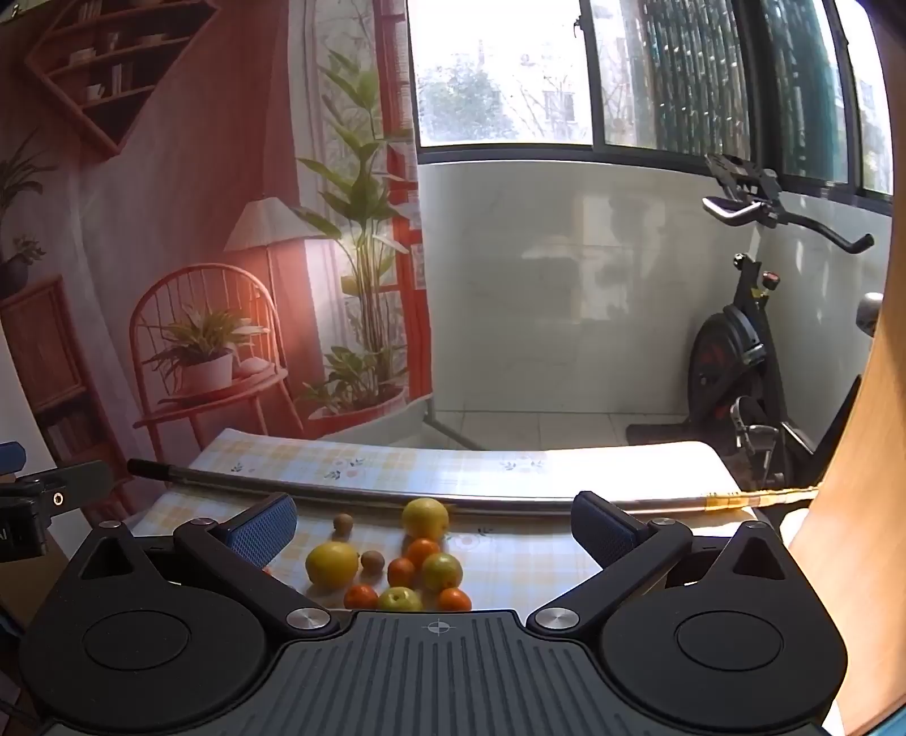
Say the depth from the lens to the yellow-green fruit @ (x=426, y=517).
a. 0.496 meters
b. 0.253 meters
a

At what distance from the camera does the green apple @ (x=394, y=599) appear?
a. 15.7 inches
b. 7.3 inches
a

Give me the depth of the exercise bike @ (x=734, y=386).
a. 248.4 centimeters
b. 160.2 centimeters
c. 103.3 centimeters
c

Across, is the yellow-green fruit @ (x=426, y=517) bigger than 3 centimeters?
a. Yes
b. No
a

